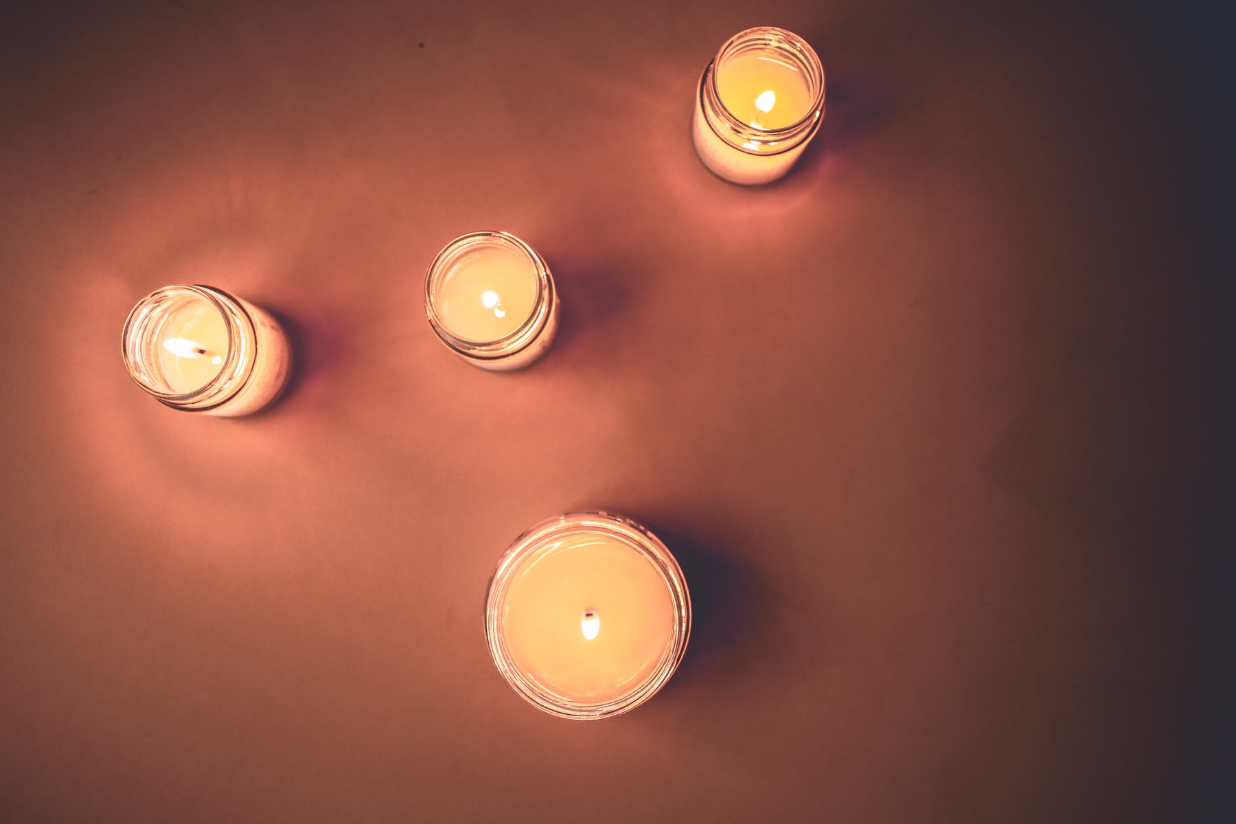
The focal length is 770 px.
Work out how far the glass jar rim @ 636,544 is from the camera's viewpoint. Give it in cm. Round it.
It's 28 centimeters away.
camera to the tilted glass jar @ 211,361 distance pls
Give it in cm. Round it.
Roughly 29 centimeters.
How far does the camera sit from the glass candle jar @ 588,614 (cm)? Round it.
Maybe 28 centimeters.
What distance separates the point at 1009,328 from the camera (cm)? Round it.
31 centimeters or so.
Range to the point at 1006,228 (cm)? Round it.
Close to 31 centimeters.
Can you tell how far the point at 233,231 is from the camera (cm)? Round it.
The depth is 32 centimeters.
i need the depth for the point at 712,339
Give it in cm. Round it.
About 31 centimeters from the camera.
